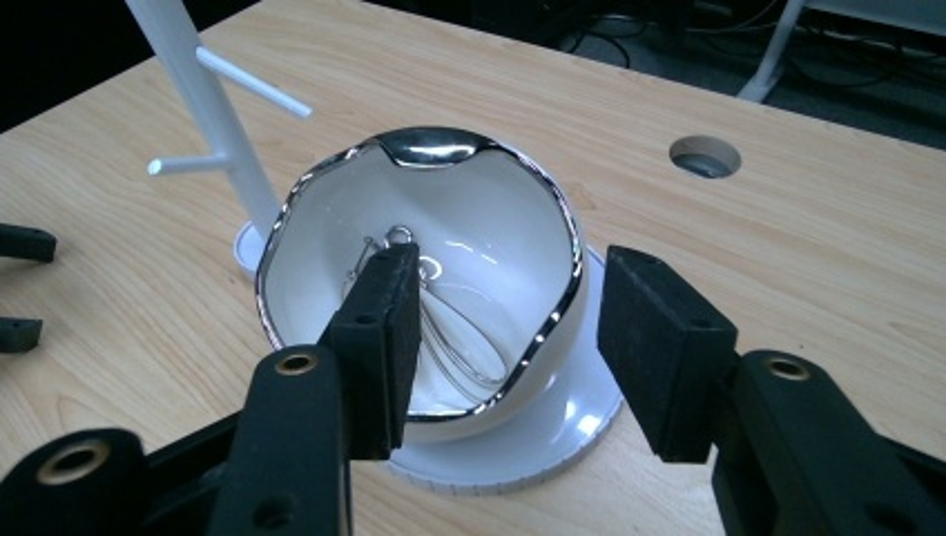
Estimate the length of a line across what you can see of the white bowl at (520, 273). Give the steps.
Actual span: about 13.1 cm
Edges: (300, 181), (559, 363)
Span in pixels = sqrt((559 - 300)^2 + (363 - 181)^2) = 317 px
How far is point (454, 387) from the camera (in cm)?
20.3
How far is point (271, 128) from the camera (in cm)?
41.4
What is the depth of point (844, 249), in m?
0.292
